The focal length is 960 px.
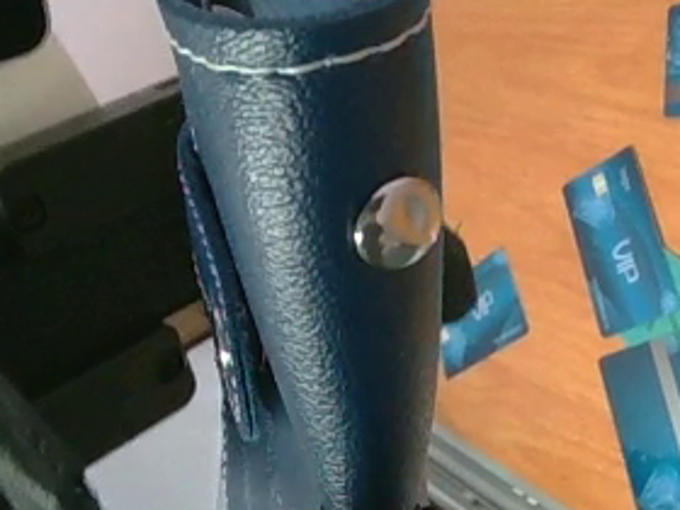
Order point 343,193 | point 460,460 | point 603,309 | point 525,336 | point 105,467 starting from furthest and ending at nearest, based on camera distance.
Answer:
point 105,467 → point 460,460 → point 525,336 → point 603,309 → point 343,193

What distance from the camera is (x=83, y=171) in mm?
196

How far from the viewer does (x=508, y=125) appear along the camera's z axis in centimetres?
55.0

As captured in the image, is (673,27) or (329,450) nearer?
(329,450)

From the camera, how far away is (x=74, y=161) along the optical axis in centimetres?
19.4

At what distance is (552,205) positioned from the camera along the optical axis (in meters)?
0.52

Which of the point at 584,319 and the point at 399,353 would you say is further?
the point at 584,319

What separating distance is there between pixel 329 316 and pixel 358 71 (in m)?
0.02

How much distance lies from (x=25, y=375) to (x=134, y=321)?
0.03m

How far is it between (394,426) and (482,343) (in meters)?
0.50

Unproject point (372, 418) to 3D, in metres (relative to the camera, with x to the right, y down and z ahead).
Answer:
(0.003, 0.013, 0.077)

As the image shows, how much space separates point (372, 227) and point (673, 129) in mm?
413

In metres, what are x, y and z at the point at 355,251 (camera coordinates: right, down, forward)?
(0.001, 0.000, 0.069)

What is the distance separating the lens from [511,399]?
55.4 cm

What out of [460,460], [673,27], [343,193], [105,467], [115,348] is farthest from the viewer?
[105,467]

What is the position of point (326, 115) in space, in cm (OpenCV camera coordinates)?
(-0.1, -0.9, 6.4)

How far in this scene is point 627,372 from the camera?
475 mm

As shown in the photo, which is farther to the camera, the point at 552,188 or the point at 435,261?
the point at 552,188

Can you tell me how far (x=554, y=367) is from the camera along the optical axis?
1.708 ft

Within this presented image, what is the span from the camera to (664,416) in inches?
17.98

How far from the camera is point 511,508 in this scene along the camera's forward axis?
1.825ft

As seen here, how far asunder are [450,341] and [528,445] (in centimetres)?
8.8

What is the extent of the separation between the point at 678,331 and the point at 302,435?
0.40 metres
